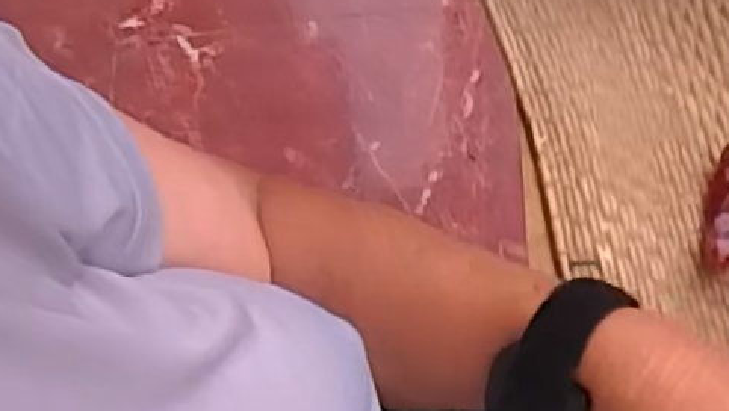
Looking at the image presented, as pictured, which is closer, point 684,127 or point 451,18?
point 684,127

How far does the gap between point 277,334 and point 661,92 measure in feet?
0.93

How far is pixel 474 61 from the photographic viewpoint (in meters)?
1.08

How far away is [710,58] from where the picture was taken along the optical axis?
49.8 centimetres

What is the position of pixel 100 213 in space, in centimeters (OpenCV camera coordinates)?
(-7.7, 0.2, 28.9)

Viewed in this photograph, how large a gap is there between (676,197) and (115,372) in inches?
12.31

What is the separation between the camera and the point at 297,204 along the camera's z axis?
1.298ft

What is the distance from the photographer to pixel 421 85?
1.07 m

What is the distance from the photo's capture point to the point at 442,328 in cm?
33.1

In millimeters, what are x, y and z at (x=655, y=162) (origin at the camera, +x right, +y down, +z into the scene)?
(143, -21, 473)

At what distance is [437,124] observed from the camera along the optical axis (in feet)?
3.44

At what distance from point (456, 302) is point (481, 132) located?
2.336 feet

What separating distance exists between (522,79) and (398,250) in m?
0.15

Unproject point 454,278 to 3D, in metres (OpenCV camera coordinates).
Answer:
(0.032, 0.026, 0.344)

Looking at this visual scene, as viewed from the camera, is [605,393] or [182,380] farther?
[605,393]

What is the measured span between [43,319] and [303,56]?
0.91m

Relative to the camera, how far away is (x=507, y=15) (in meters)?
0.49

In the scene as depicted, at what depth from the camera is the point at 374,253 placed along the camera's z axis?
1.202 ft

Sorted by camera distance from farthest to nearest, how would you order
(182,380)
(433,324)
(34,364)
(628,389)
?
(433,324) → (628,389) → (182,380) → (34,364)

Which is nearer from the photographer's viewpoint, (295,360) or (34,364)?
(34,364)

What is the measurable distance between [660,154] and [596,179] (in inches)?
1.61

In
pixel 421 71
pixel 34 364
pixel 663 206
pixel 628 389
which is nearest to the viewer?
pixel 34 364

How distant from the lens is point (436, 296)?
0.34 metres
